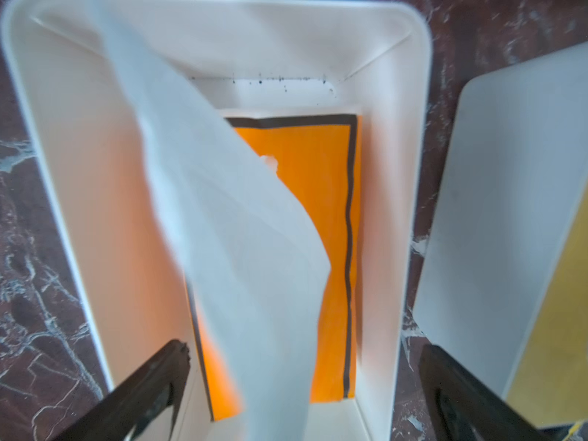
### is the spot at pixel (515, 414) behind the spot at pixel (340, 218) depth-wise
no

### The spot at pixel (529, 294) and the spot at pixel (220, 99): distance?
21.1 cm

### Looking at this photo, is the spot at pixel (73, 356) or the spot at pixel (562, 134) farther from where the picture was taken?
the spot at pixel (73, 356)

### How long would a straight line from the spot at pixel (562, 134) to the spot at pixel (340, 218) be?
11.5 cm

